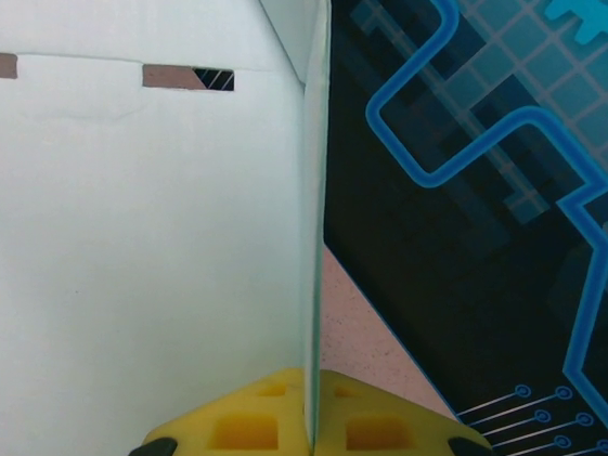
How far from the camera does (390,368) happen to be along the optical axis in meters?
0.513

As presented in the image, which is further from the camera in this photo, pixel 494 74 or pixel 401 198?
pixel 401 198

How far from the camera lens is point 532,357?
0.499 m

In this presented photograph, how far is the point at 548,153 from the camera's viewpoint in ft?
1.437

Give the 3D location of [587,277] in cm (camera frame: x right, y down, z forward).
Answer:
(30.4, 5.3, 44.9)

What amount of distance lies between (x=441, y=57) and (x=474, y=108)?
0.066m

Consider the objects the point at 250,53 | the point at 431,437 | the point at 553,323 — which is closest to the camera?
the point at 431,437

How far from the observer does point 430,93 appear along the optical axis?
1.577 feet

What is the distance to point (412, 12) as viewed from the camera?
46.8cm

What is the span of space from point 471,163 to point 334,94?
18.9cm

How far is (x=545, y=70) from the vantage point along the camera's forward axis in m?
0.421

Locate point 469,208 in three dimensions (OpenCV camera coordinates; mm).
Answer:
(193, -23, 492)

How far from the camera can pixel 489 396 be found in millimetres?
539

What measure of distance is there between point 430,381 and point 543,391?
0.445 feet

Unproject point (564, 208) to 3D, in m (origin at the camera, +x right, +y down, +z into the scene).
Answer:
(0.274, -0.021, 0.444)

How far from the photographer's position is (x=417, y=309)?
0.560 metres

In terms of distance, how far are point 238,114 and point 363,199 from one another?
483 mm

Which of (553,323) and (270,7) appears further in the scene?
(553,323)

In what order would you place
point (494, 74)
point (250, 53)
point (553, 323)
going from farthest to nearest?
point (553, 323)
point (494, 74)
point (250, 53)

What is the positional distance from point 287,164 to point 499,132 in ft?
1.448

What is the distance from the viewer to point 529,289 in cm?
48.2

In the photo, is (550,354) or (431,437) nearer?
(431,437)

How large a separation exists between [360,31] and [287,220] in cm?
48.5
